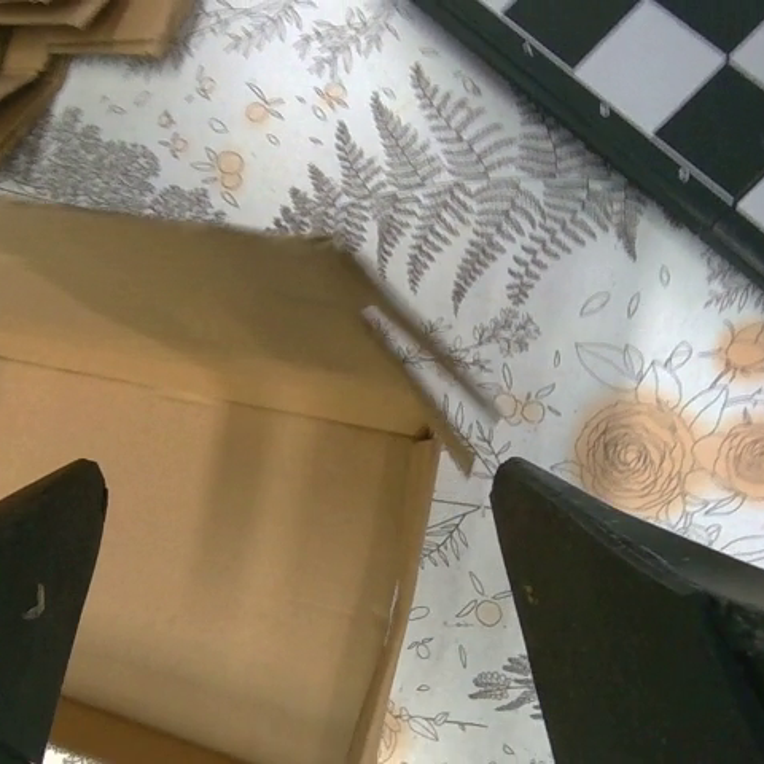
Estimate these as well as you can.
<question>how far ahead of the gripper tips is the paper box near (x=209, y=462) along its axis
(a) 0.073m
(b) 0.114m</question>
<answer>(a)</answer>
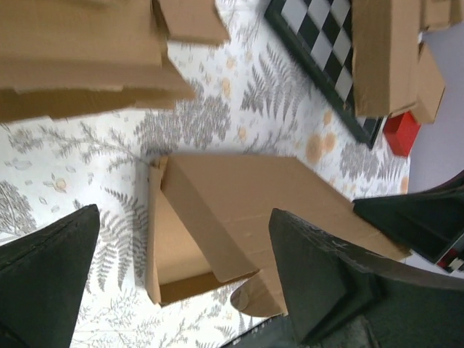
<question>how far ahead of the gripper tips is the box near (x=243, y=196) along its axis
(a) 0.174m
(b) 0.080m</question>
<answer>(b)</answer>
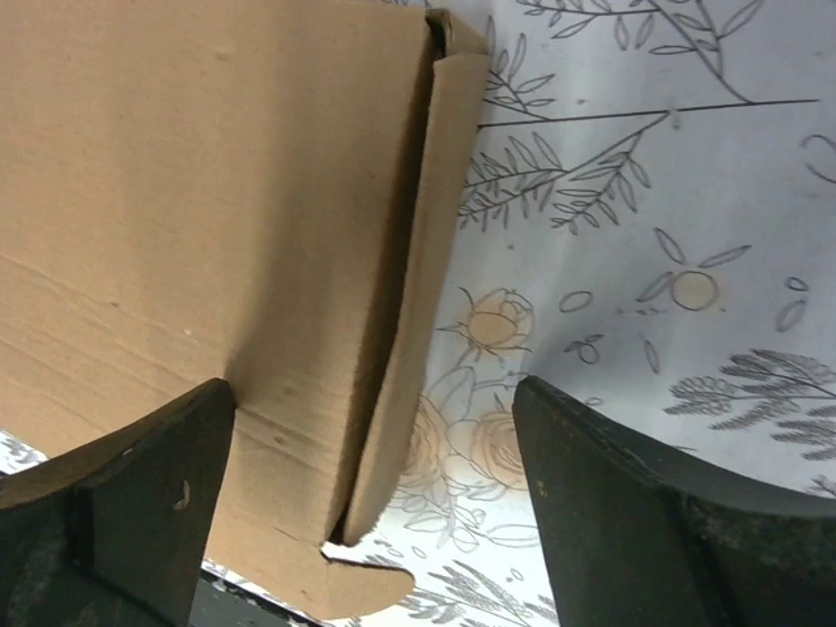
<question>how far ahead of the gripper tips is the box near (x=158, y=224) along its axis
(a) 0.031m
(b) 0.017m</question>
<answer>(a)</answer>
